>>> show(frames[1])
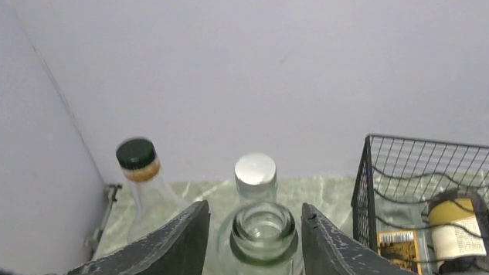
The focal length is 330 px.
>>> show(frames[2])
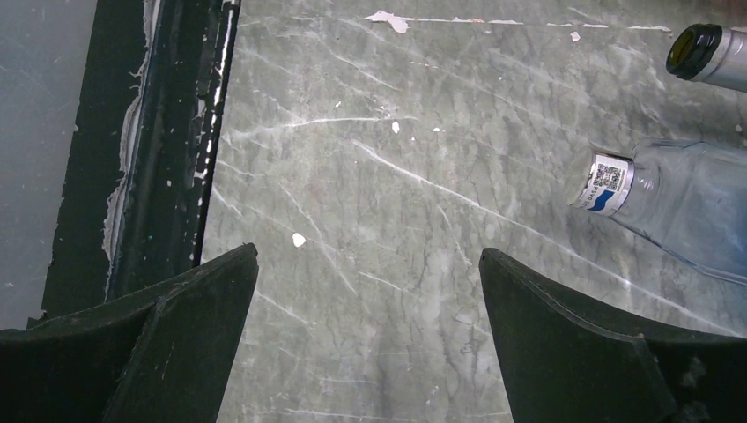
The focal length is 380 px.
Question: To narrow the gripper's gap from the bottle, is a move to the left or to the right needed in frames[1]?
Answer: right

